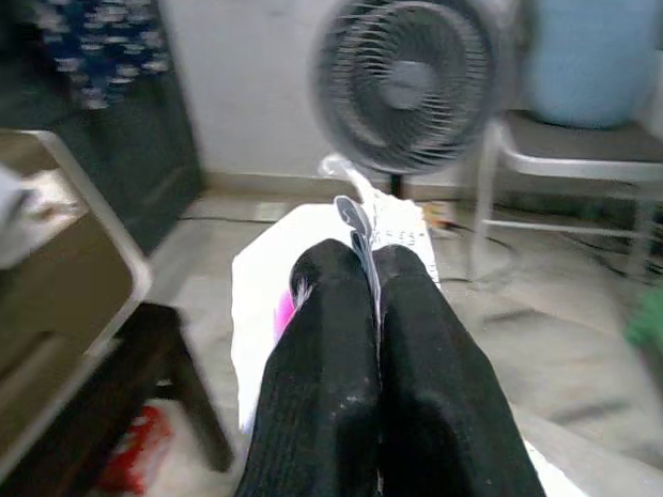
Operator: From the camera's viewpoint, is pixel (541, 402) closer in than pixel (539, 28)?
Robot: yes
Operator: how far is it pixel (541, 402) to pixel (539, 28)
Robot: 85.6 cm
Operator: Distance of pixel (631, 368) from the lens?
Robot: 94.4 cm
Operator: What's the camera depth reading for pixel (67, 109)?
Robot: 99.3 cm
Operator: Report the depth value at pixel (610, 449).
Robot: 83.5 cm
